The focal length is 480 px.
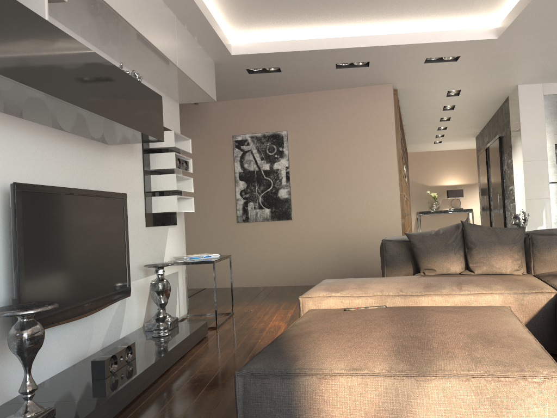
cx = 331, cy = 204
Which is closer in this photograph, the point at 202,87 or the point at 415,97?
the point at 202,87

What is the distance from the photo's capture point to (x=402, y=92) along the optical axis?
648 centimetres

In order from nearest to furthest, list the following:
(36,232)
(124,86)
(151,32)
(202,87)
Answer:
(36,232)
(124,86)
(151,32)
(202,87)

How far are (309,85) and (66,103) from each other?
13.1 ft

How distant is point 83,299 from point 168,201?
145 cm

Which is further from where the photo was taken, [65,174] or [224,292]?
[224,292]

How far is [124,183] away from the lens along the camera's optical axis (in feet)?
11.6

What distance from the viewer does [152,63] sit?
3.59 m

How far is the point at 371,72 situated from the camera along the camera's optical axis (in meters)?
5.48

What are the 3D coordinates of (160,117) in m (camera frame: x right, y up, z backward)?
(-1.17, 0.59, -3.27)

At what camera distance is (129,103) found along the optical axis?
9.16 feet

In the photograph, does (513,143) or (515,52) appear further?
(513,143)

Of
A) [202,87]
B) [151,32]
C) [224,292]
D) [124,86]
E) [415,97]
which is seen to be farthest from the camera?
[415,97]

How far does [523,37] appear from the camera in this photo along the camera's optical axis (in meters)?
4.62

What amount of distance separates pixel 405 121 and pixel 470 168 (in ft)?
16.8

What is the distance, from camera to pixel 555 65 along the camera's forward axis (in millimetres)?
5620

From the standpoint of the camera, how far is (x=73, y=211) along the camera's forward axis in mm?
2595

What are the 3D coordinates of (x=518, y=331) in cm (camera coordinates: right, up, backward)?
(72, -49, -185)

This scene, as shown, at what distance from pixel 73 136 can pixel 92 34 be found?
0.67 meters

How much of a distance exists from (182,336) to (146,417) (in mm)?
1091

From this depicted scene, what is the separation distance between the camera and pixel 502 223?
314 inches

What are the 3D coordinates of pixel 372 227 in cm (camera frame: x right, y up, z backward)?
(53, -29, -604)

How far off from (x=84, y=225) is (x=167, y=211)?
1.29m
